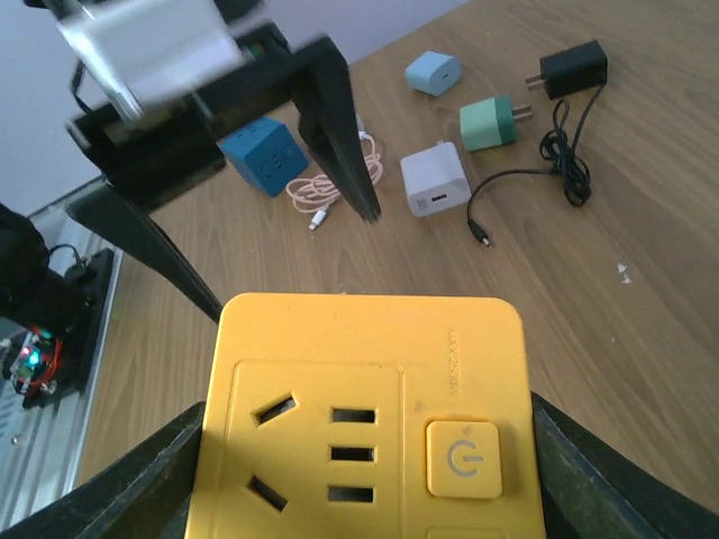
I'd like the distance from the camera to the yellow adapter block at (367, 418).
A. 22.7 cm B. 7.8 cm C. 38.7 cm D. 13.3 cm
B.
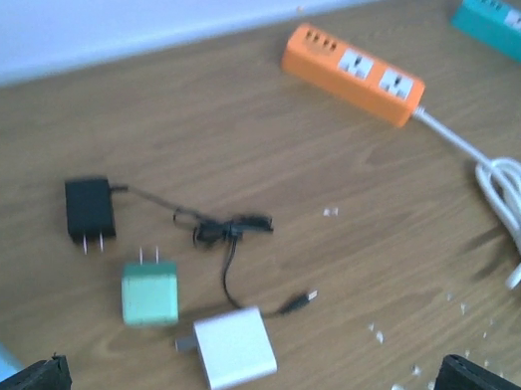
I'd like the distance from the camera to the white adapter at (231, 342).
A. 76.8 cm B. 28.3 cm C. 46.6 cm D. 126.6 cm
B.
